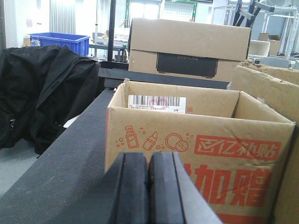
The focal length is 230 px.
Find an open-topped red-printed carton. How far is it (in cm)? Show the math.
Location: (201, 154)
Edge pixels: (106, 119), (282, 172)
Apparent span = sqrt((282 - 106)^2 + (172 - 119)^2) = 184 px
Actual span ≈ 19.7 cm
Depth = focal length * actual span / apparent span = 230 * 19.7 / 184 = 24.6 cm
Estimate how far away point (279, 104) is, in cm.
28.2
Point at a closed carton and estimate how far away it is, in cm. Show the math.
Location: (187, 46)
Edge pixels: (129, 43), (246, 55)
Apparent span = sqrt((246 - 129)^2 + (55 - 43)^2) = 118 px
Actual span ≈ 45.9 cm
Depth = focal length * actual span / apparent span = 230 * 45.9 / 118 = 89.5 cm
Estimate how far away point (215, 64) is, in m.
0.918
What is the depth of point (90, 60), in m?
1.061
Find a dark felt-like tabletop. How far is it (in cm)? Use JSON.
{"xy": [70, 159], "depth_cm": 42.1}
